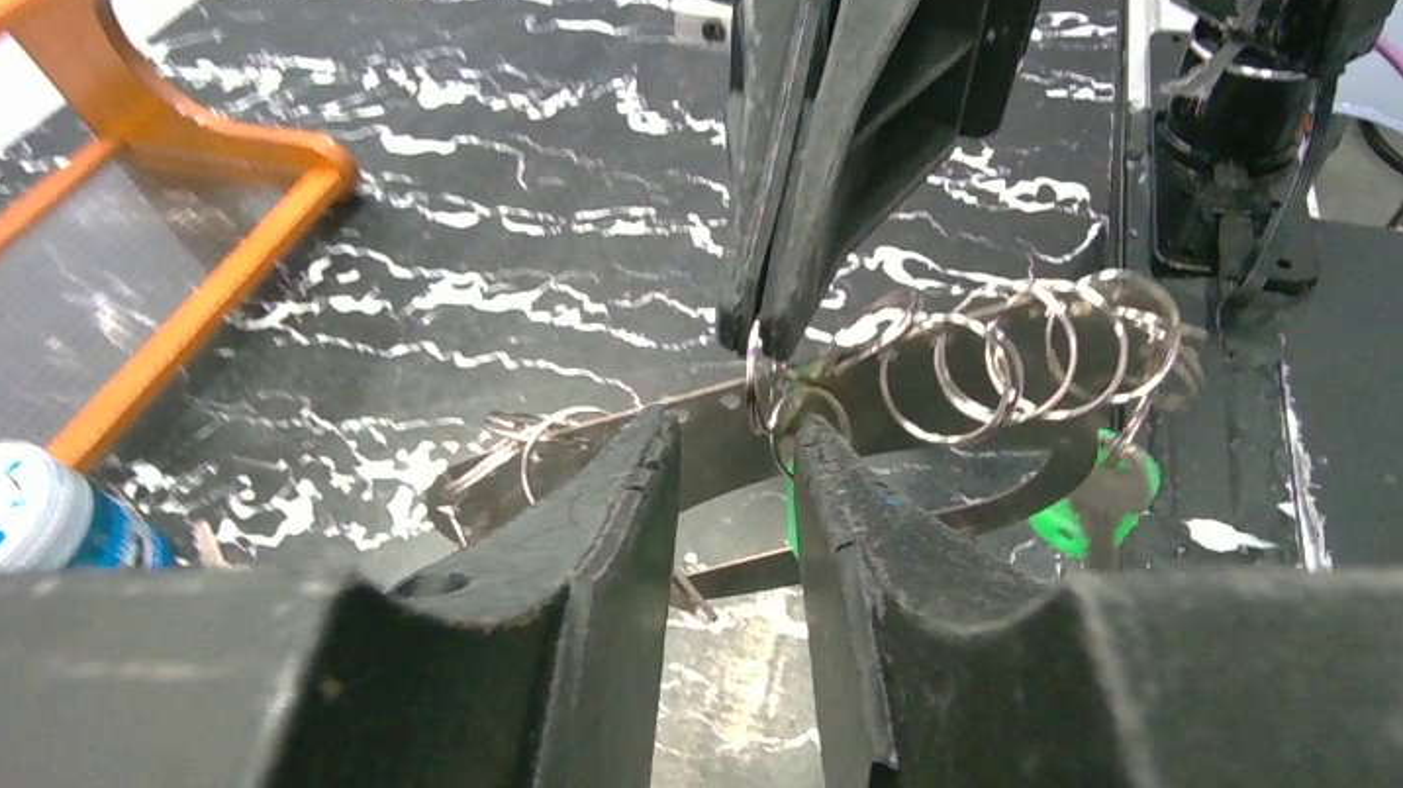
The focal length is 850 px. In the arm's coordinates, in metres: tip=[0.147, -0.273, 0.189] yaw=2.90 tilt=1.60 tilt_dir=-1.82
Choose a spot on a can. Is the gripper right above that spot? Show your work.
Can: at (20, 514)
Spot straight below the gripper: (755, 559)
Gap right in the image ≈ -0.254 m
Gap up in the image ≈ 0.055 m
Image right, in the arm's axes = (cos(yaw), sin(yaw)) = (cos(2.90), sin(2.90)) = (-0.971, 0.239)
Image up, in the arm's axes = (-sin(yaw), cos(yaw)) = (-0.239, -0.971)
Move = gap right · image right + gap up · image up = -0.254 · (-0.971, 0.239) + 0.055 · (-0.239, -0.971) = (0.233, -0.114) m
Goal = tip + move = (0.147, -0.273) + (0.233, -0.114) = (0.380, -0.387) m
Length of the move = √(0.233² + (-0.114)²) = 0.259 m
Lined up (within 0.02 m)? 0.259 ≥ 0.02, so no
